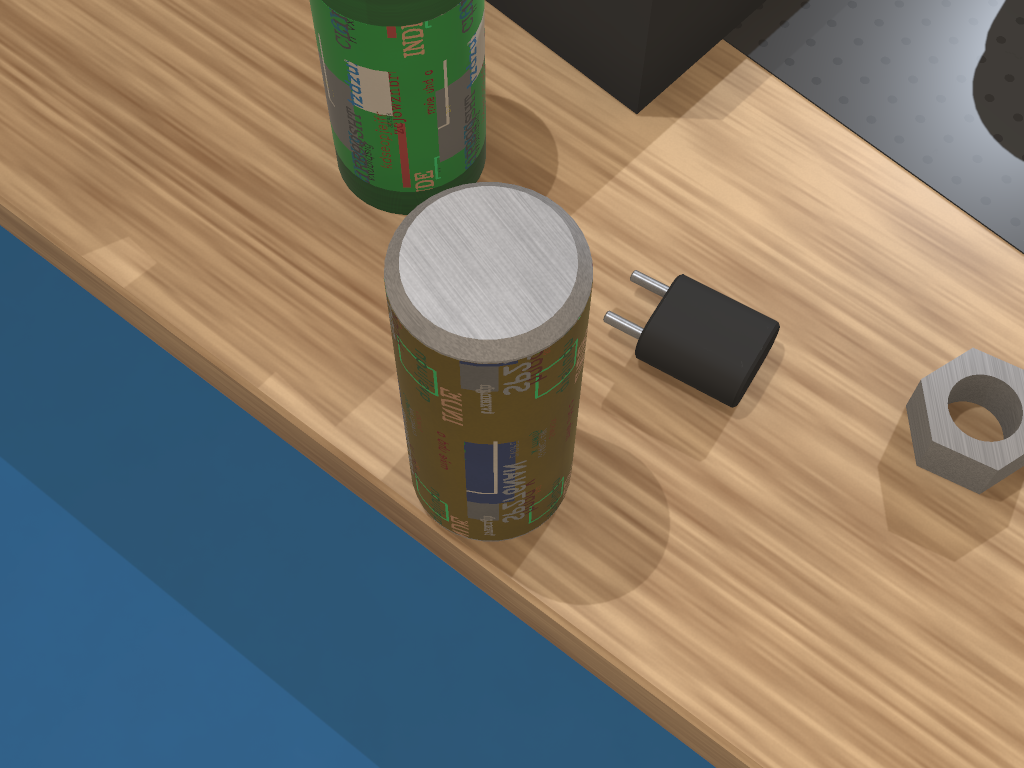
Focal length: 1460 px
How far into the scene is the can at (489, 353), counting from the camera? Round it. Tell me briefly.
The can at (489, 353) sits about 36 cm away.
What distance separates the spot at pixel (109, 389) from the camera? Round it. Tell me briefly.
127 cm or so.
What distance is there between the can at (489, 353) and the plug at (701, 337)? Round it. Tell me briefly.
Roughly 15 cm in a straight line.
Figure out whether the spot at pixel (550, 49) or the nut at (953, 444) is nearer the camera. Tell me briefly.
The nut at (953, 444), it seems.
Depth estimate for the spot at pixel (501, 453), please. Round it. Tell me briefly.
I'd estimate 41 cm.
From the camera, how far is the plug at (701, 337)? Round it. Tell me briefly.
Close to 49 cm.
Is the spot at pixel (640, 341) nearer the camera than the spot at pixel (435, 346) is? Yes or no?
No
